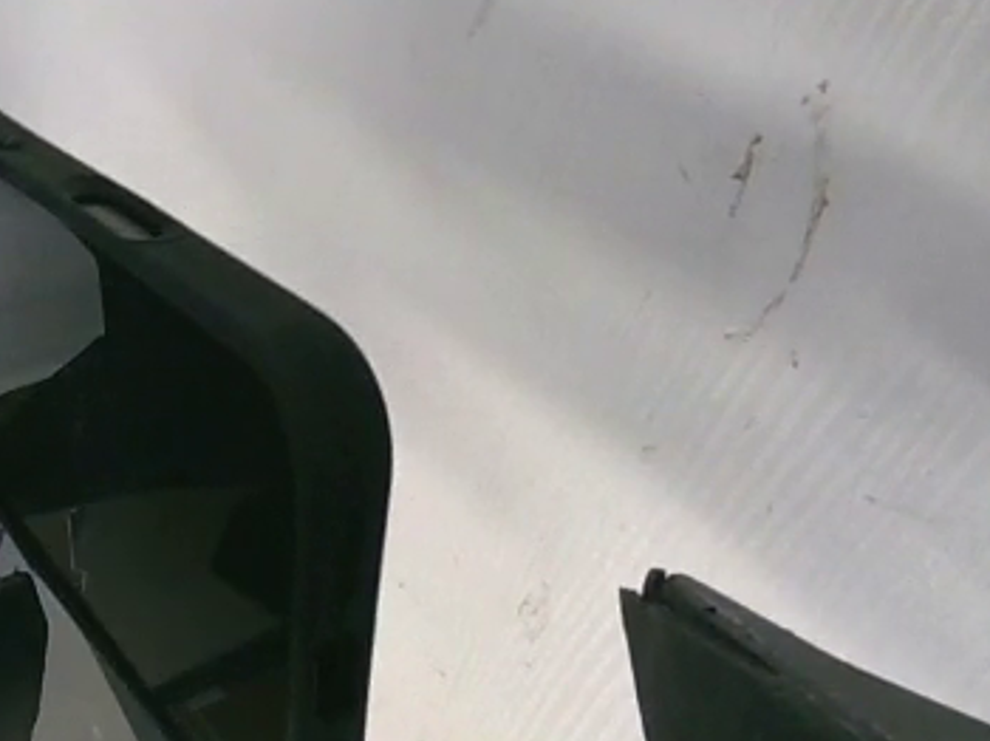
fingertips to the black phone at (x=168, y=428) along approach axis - 1.1 centimetres.
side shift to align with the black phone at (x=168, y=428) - Left 2.1 centimetres.
